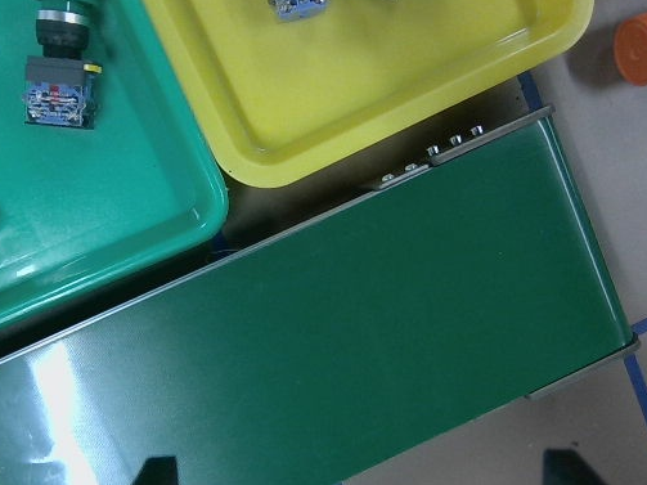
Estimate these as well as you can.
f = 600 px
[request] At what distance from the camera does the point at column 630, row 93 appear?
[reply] Approx. 0.422 meters.
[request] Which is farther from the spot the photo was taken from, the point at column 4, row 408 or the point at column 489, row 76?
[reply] The point at column 489, row 76.
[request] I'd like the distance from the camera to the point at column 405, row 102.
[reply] Approx. 0.377 meters.
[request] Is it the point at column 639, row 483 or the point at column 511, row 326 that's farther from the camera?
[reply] The point at column 639, row 483.
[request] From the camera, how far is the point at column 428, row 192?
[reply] Approx. 0.344 meters.
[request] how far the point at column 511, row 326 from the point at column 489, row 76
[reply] Approx. 0.155 meters.
